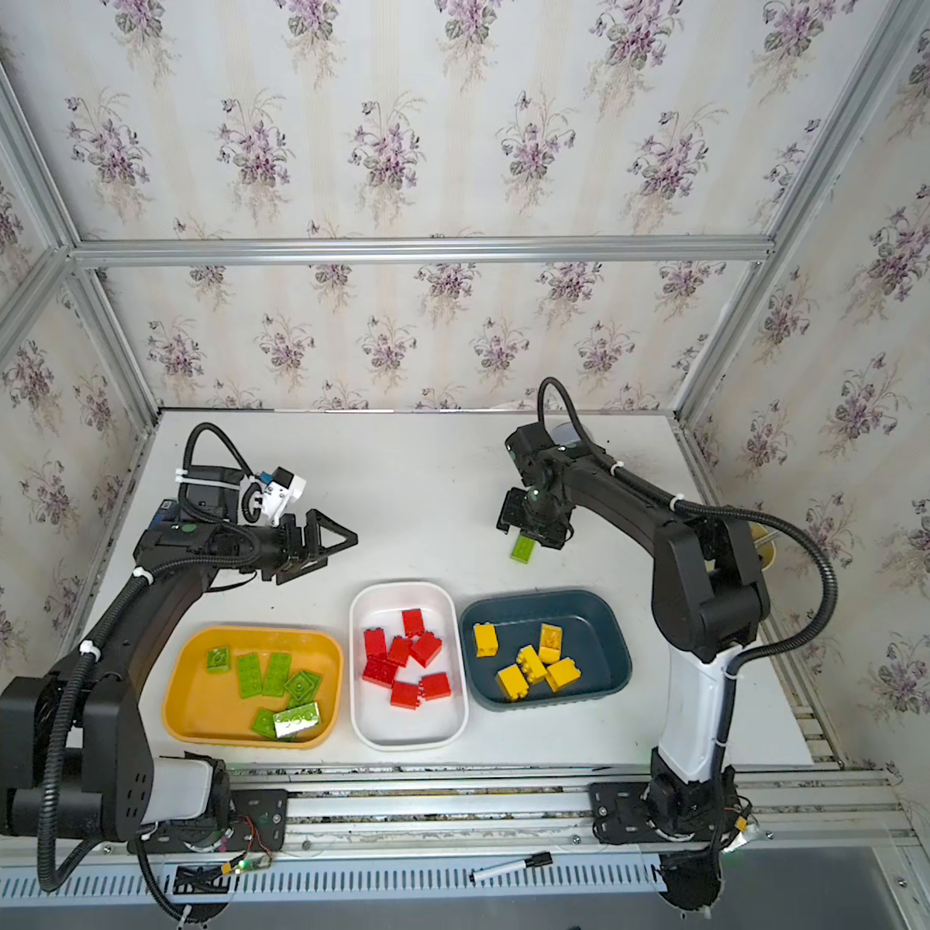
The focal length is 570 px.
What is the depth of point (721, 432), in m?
1.204
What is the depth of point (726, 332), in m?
1.114
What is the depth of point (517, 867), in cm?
71.0
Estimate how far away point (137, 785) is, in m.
0.441
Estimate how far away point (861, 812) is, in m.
0.770
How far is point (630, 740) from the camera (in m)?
0.815
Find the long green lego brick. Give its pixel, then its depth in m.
(249, 666), 0.866 m
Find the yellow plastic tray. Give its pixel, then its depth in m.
(203, 706), 0.833 m
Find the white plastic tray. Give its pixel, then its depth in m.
(408, 637), 0.899 m
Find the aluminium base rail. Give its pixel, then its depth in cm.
(487, 844), 73.3 cm
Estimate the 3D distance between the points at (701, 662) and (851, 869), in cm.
45.9
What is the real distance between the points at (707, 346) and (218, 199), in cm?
98.8
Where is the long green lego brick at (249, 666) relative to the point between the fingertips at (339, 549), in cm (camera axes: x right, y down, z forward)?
-14.5, 18.8, 6.4
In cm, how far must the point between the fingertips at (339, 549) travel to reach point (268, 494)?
12.6
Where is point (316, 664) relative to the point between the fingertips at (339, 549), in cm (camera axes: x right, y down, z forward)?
-4.5, 19.0, 7.6
